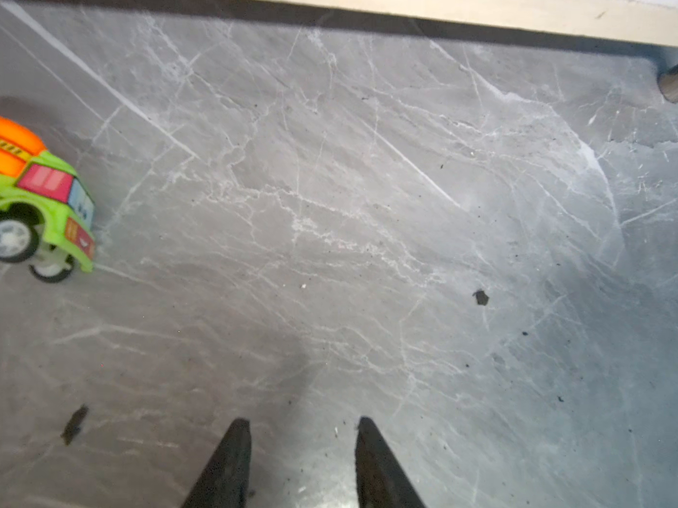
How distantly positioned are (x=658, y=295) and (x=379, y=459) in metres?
0.225

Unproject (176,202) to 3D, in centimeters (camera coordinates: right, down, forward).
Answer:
(-6.2, -1.8, 11.8)

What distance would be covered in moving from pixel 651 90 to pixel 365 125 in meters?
0.239

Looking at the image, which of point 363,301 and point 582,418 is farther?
point 582,418

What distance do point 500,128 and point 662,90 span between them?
0.165m

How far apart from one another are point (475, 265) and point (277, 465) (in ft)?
0.395

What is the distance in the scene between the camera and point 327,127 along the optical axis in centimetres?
15.0

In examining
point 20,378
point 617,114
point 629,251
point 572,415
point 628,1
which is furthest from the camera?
point 617,114

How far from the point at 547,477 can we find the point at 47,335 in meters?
0.207

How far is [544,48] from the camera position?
224 mm

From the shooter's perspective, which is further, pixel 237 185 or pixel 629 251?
pixel 629 251

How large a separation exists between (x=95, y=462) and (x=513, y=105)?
0.815ft

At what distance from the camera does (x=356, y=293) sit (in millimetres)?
140

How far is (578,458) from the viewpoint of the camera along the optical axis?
0.549ft

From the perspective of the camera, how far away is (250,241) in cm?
12.6

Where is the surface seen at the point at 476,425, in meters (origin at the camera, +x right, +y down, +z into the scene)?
(0.058, 0.069, 0.150)

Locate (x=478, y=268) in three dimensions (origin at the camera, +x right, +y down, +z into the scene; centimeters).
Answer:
(6.6, 0.6, 16.7)

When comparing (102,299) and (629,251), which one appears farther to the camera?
(629,251)

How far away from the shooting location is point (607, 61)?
0.812 feet

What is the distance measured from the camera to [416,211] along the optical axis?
160mm

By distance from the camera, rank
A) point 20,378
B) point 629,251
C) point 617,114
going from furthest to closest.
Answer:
point 617,114 > point 629,251 > point 20,378

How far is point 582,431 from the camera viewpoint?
6.75 inches

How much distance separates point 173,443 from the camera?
0.104m
